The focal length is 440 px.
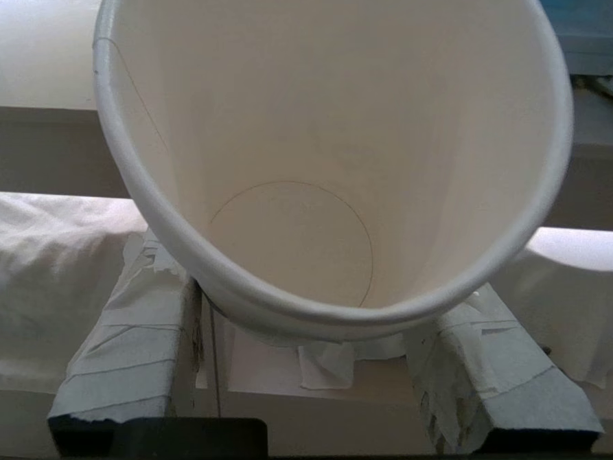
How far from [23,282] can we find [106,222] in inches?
6.72

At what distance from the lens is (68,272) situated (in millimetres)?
663

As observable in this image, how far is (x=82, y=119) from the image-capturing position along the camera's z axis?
37.8 centimetres

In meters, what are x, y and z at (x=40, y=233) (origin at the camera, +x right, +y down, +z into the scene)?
(-0.430, 0.006, 0.676)

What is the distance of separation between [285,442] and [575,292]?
55.9 cm

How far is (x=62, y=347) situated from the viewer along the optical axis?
0.70m

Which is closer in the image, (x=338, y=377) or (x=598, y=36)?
(x=598, y=36)

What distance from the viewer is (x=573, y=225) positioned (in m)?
0.48

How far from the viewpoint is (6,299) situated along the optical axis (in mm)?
676

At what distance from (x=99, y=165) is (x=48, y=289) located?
1.199 ft

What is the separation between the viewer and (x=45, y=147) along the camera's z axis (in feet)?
1.31

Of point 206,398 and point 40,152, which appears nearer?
point 40,152

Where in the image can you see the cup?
[331, 154]

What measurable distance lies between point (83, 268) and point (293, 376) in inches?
15.29

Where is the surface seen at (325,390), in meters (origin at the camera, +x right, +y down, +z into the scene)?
(0.029, 0.268, 0.750)

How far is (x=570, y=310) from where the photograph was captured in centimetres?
70.1

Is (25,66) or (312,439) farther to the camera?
(312,439)

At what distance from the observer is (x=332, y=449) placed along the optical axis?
2.797ft
